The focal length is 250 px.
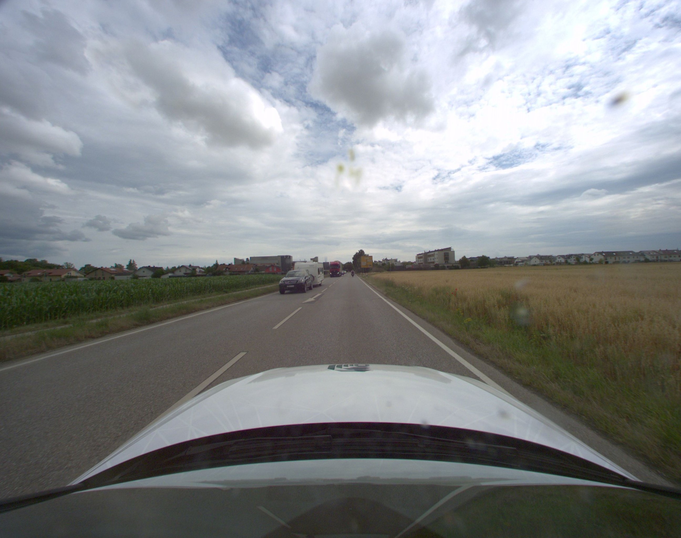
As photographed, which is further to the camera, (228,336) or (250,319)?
(250,319)

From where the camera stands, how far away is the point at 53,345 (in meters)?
5.73

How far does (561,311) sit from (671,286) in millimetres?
5400

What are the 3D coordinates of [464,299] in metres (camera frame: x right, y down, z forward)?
(3.81, 0.99, 8.13)

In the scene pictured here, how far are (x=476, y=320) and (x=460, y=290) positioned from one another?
2950 millimetres

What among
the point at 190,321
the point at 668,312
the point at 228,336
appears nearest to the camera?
the point at 668,312

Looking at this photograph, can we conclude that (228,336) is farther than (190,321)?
No

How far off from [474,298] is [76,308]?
17656 millimetres

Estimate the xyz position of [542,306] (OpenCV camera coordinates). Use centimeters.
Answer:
(412, 80, 532)

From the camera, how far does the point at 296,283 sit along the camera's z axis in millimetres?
18889

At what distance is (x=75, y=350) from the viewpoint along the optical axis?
5421mm

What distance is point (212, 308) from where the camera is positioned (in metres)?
11.5

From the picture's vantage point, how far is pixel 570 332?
441 cm

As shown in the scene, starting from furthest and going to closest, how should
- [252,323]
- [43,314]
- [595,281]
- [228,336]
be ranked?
[43,314]
[595,281]
[252,323]
[228,336]

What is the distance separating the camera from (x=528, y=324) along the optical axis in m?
5.77

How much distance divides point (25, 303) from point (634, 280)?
23.2m

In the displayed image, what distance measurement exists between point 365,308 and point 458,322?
159 inches

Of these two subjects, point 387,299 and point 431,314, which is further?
point 387,299

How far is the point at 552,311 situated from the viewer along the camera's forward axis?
205 inches

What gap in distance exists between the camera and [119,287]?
16.0 metres

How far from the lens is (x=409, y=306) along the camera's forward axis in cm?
1009

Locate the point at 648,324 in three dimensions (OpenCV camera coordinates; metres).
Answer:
(4.16, 0.77, 3.50)

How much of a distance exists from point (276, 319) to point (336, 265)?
59.2 metres
